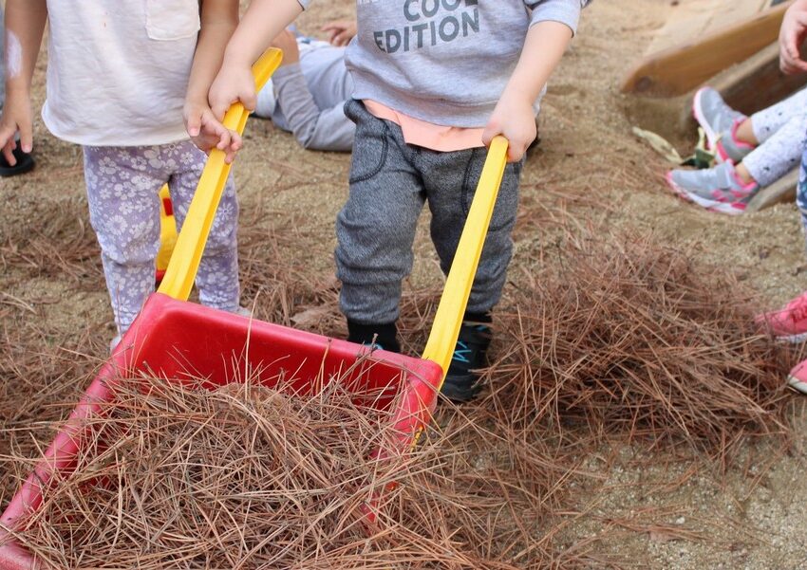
Question: I'm wondering whether the black ankle boot @ <468, 358> is less wide than 2cm.
Answer: no

Question: Tell me how far into the scene the yellow cart handle grip @ <209, 195> sits, measured from the camera. Use cm. Round it.
Answer: about 188cm

Question: The length of the gray sneaker @ <713, 188> is what, in cm? Round it.
Answer: about 20cm

Question: What's the distance to the black ankle boot @ <468, 358> from the camera position, in cm? Round it.
Answer: about 225cm

